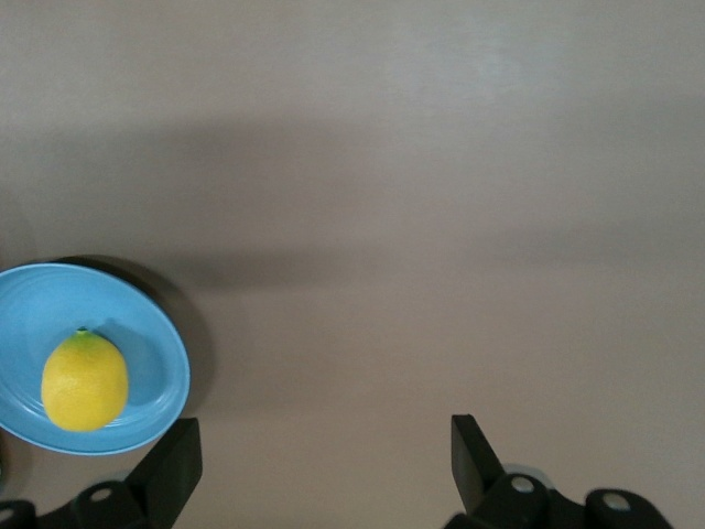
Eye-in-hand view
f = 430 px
What side-to-side motion aligns the claw with the lemon? No need to be exact. -> 0.21 m left
Estimate how far from the lens the lemon is. No need to be exact. -> roughly 0.34 m
how far from the blue plate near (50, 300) are the gripper tips right now
No need to be exact. -> roughly 0.33 m
